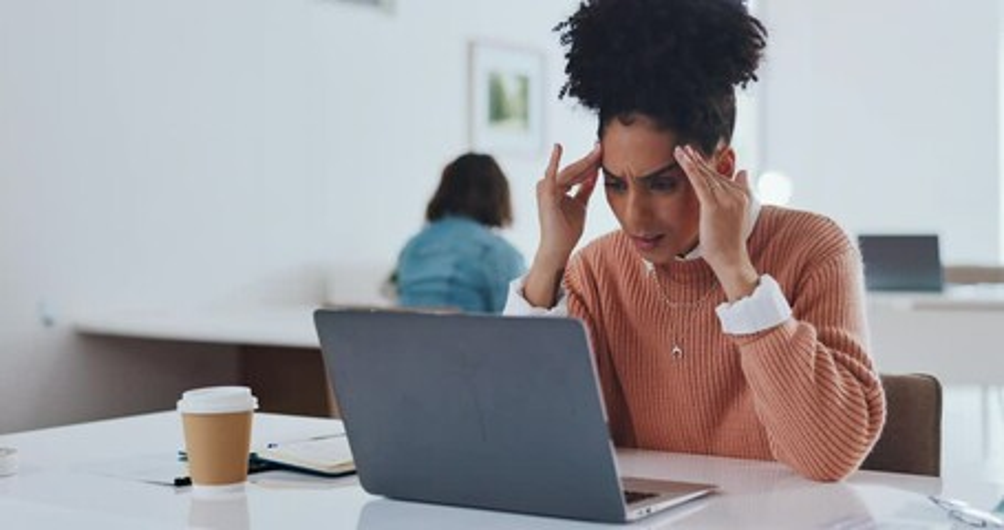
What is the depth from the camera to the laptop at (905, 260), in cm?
511.3
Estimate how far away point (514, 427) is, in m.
1.293
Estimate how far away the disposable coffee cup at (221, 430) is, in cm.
144.7
